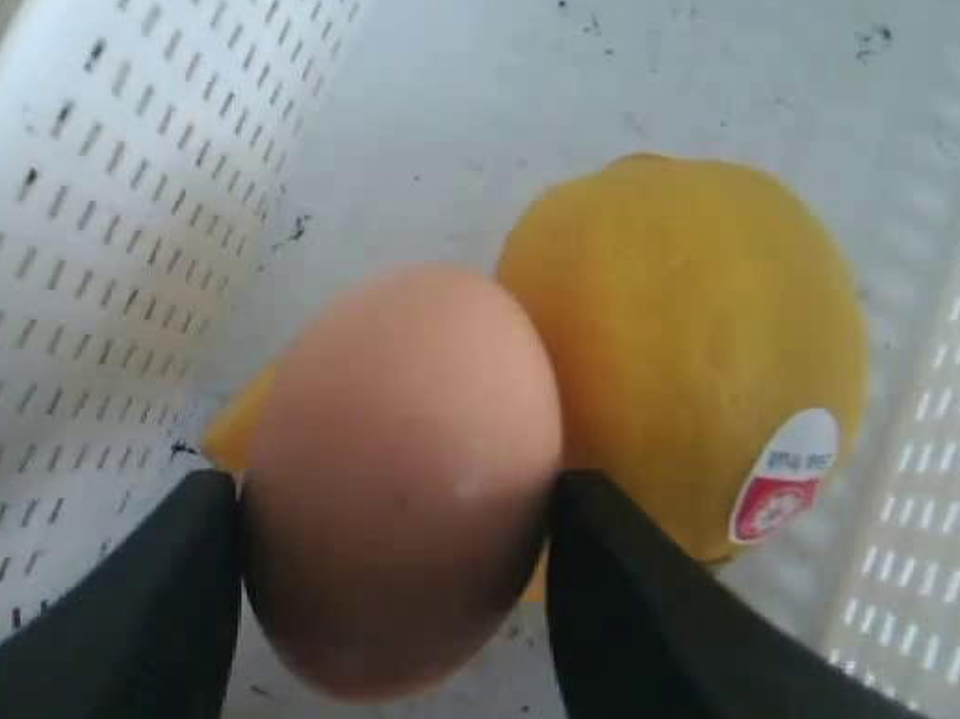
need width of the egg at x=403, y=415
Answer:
38 mm.
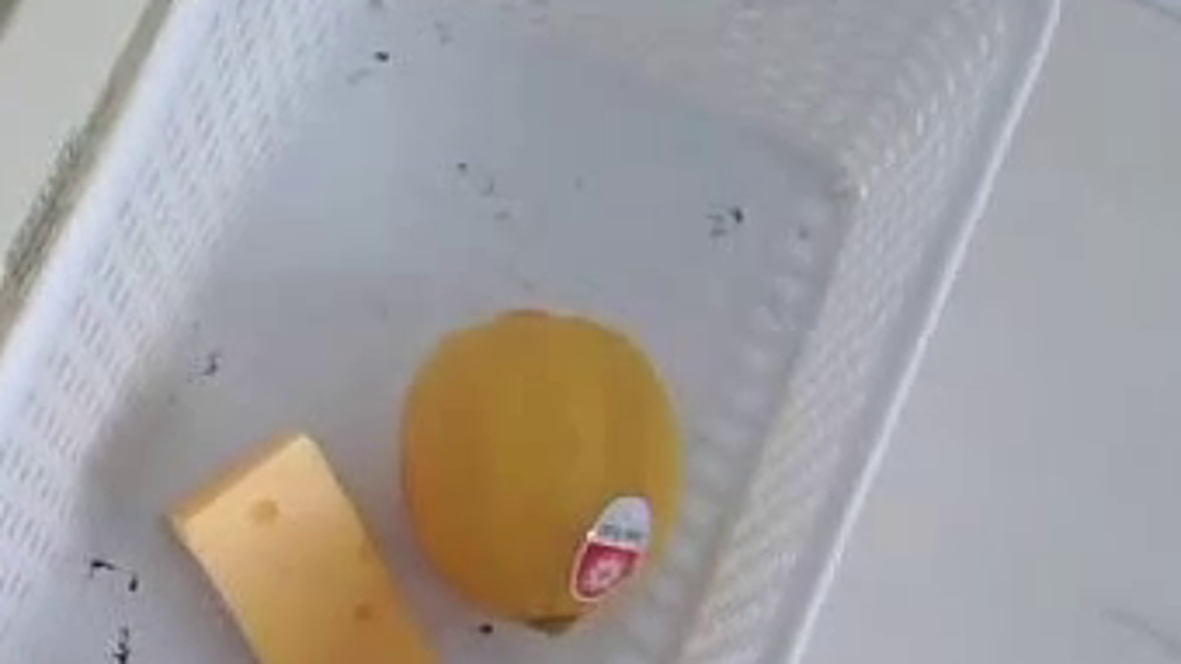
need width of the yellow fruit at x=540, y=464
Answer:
55 mm.
